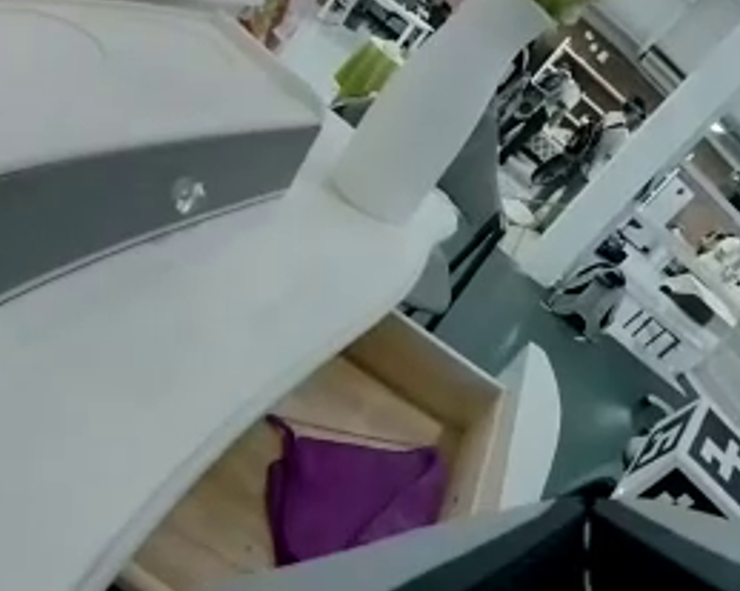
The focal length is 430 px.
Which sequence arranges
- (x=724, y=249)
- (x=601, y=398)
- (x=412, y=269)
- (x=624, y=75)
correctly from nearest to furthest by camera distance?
(x=412, y=269) < (x=601, y=398) < (x=724, y=249) < (x=624, y=75)

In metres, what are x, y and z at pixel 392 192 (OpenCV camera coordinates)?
(0.018, -0.095, 0.411)

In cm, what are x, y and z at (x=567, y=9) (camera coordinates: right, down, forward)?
(14.3, -24.8, 30.1)

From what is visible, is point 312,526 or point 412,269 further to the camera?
point 412,269

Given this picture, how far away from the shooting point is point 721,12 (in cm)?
237.5

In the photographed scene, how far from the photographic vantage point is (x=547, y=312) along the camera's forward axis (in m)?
2.325

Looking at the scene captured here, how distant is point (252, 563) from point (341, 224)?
0.883 feet

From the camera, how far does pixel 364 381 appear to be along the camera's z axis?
0.477 meters

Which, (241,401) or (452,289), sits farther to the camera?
(452,289)

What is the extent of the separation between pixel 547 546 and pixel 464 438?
0.391 m

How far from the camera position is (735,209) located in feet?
6.198

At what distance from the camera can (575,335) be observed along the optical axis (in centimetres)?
227.7

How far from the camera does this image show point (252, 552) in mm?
309

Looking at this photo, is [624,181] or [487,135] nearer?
[487,135]

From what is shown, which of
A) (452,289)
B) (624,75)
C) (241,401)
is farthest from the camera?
(624,75)

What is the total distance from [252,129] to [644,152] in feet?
7.747

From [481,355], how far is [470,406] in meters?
1.378

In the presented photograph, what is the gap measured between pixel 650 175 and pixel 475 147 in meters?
1.452

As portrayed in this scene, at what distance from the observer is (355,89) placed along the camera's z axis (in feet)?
9.322

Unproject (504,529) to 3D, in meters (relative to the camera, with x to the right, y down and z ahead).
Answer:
(0.026, 0.053, 0.088)

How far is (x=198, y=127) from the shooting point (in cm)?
24.4

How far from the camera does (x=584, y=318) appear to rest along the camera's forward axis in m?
2.187

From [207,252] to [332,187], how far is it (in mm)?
166
